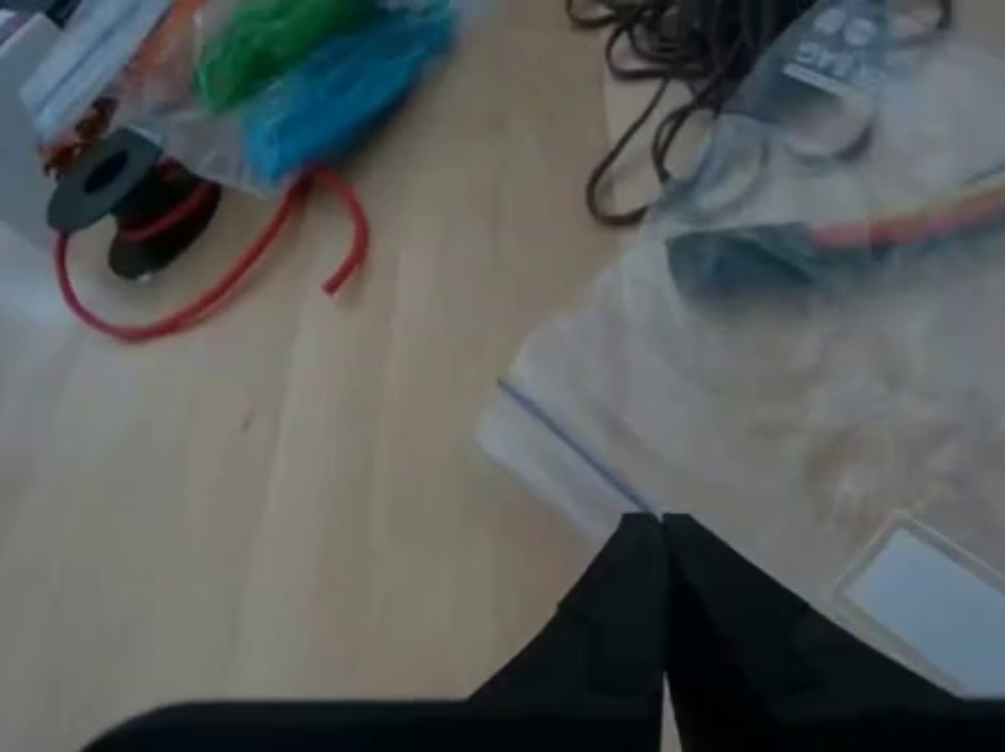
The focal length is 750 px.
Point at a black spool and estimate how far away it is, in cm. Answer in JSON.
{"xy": [115, 184], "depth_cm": 32.3}
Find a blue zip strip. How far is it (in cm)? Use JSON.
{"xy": [522, 400], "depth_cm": 22.4}
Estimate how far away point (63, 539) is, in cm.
27.4
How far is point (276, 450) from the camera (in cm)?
25.4
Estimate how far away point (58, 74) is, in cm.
30.9
